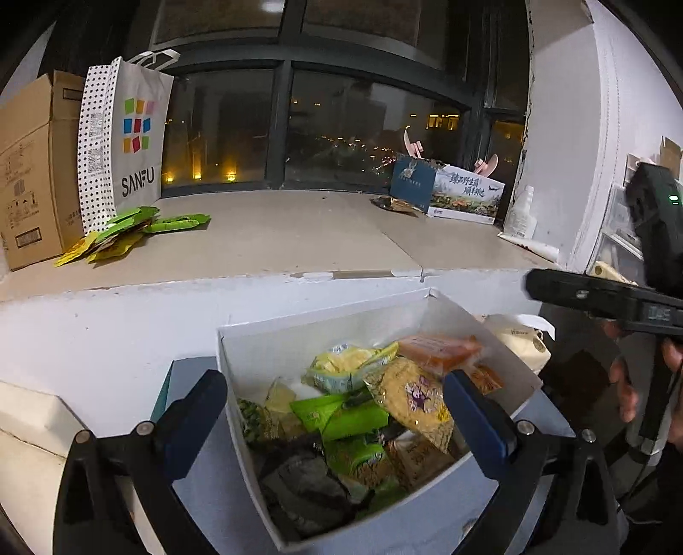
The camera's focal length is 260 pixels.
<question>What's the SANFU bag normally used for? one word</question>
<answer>Carrying</answer>
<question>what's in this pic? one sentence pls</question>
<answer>A gripper's jaws are over an open white box of packaged snacks, below a windowsill with bags and boxes on it, and it's dark outside.</answer>
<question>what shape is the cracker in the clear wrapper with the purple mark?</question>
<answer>It's round and flat.</answer>
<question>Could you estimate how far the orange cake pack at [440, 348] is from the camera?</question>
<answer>0.252 m</answer>
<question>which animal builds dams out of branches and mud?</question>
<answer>The beaver</answer>
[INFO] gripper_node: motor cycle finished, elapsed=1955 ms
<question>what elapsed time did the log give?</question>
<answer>1955 ms</answer>
